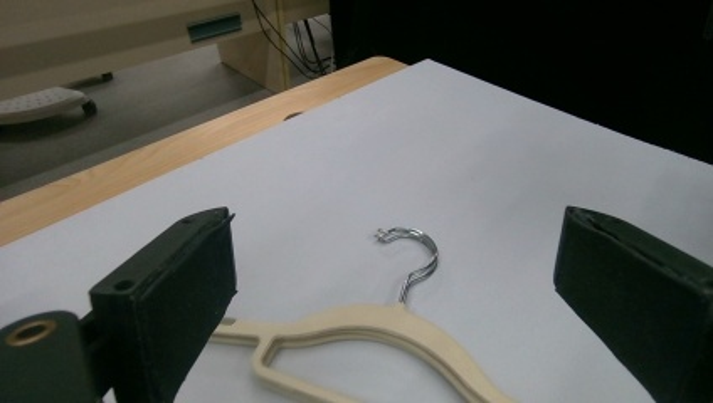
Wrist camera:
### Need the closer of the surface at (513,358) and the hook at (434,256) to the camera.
The surface at (513,358) is closer to the camera.

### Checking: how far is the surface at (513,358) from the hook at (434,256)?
The distance is about 0.093 meters.

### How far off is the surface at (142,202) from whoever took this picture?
Approximately 0.338 meters.

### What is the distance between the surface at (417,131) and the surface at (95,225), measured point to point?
My estimate is 0.341 meters.

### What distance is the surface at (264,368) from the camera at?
Around 0.228 meters.

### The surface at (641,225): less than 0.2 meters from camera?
no

